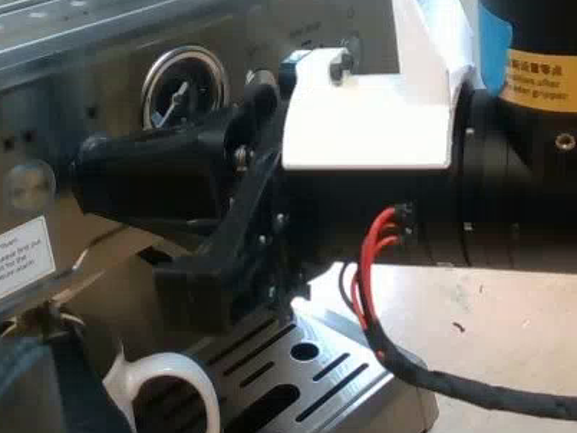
Prompt: the espresso machine at (17, 76) further than 700 mm from cam
Response: no

Prompt: depth check: the drip tray at (326, 384) vs the counter at (520, 320), which is farther
Response: The counter.

Prompt: distance camera the mug at (175, 406)
Response: It's roughly 523 mm from the lens.

Prompt: What is the Euclidean distance between the counter at (520, 320) and the espresso machine at (17, 76)?
Response: Around 484 mm, point to point.

Prompt: Give me the range from the camera to pixel (91, 154).
Response: The depth is 313 mm.

Prompt: Nearer to camera: pixel (27, 103), or pixel (383, 387)?
Response: It looks like pixel (27, 103) is nearer.

Prompt: I'd like to know the distance between pixel (127, 174) and the drip tray at (326, 384).
Response: The distance is about 275 mm.

